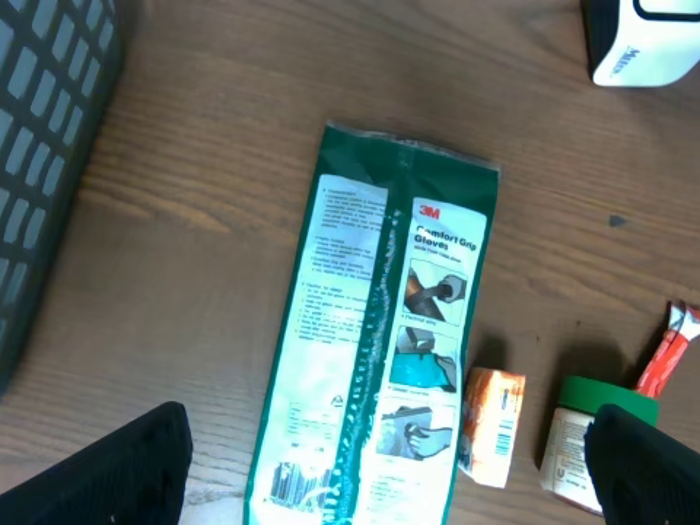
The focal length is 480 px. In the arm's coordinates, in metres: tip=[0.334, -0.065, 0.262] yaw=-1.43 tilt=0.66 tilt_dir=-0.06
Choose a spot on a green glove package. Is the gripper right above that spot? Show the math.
Green glove package: at (355, 457)
Spot straight below the gripper: (331, 376)
Offset right in the image ≈ 0.018 m
Offset up in the image ≈ -0.052 m
Image right, in the arm's axes = (cos(yaw), sin(yaw)) = (cos(-1.43), sin(-1.43)) = (0.140, -0.990)
Image up, in the arm's axes = (-sin(yaw), cos(yaw)) = (0.990, 0.140)
Move = offset right · image right + offset up · image up = 0.018 · (0.140, -0.990) + (-0.052) · (0.990, 0.140) = (-0.049, -0.025) m
Goal = tip + move = (0.334, -0.065) + (-0.049, -0.025) = (0.285, -0.090) m
Distance to move = √((-0.049)² + (-0.025)²) = 0.055 m
Lined up (within 0.02 m)? 0.055 ≥ 0.02, so no
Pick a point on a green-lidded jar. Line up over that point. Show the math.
Green-lidded jar: at (588, 394)
Spot straight below the gripper: (331, 376)
Offset right in the image ≈ 0.189 m
Offset up in the image ≈ -0.014 m
Image right, in the arm's axes = (cos(yaw), sin(yaw)) = (cos(-1.43), sin(-1.43)) = (0.140, -0.990)
Image up, in the arm's axes = (-sin(yaw), cos(yaw)) = (0.990, 0.140)
Move = offset right · image right + offset up · image up = 0.189 · (0.140, -0.990) + (-0.014) · (0.990, 0.140) = (0.013, -0.189) m
Goal = tip + move = (0.334, -0.065) + (0.013, -0.189) = (0.347, -0.254) m
Distance to move = √(0.013² + (-0.189)²) = 0.189 m
Lined up before the move (within 0.02 m)? 0.189 ≥ 0.02, so no
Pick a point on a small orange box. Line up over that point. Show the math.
Small orange box: at (493, 387)
Spot straight below the gripper: (331, 376)
Offset right in the image ≈ 0.110 m
Offset up in the image ≈ -0.007 m
Image right, in the arm's axes = (cos(yaw), sin(yaw)) = (cos(-1.43), sin(-1.43)) = (0.140, -0.990)
Image up, in the arm's axes = (-sin(yaw), cos(yaw)) = (0.990, 0.140)
Move = offset right · image right + offset up · image up = 0.110 · (0.140, -0.990) + (-0.007) · (0.990, 0.140) = (0.008, -0.110) m
Goal = tip + move = (0.334, -0.065) + (0.008, -0.110) = (0.342, -0.175) m
Distance to move = √(0.008² + (-0.110)²) = 0.110 m
Lined up before the move (within 0.02 m)? 0.110 ≥ 0.02, so no
